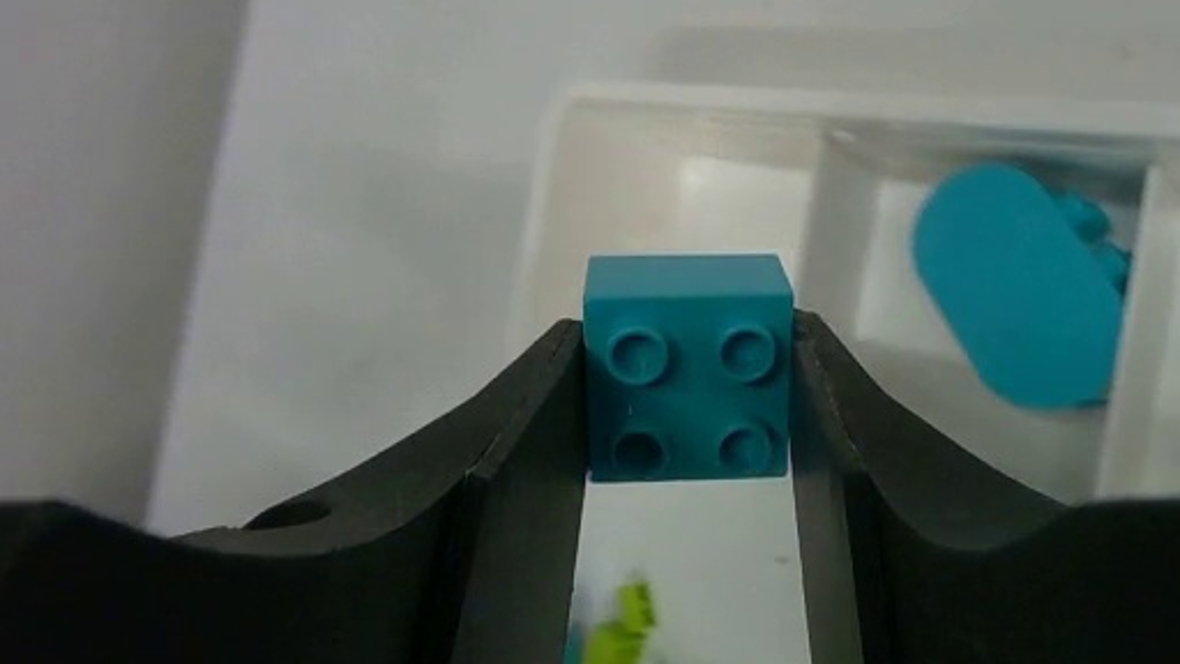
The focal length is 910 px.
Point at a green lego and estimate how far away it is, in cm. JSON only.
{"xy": [614, 651], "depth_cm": 31.1}
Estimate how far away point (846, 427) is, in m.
0.095
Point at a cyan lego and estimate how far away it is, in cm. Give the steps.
Position in the image: (685, 328)
Endpoints: (687, 254), (687, 478)
Apparent size = 478 - 254 = 224 px
Actual size ≈ 3.6 cm
Depth = focal length · actual size / apparent size = 910 · 3.6 / 224 = 14.6 cm
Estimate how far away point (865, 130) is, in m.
0.230
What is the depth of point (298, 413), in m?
0.476
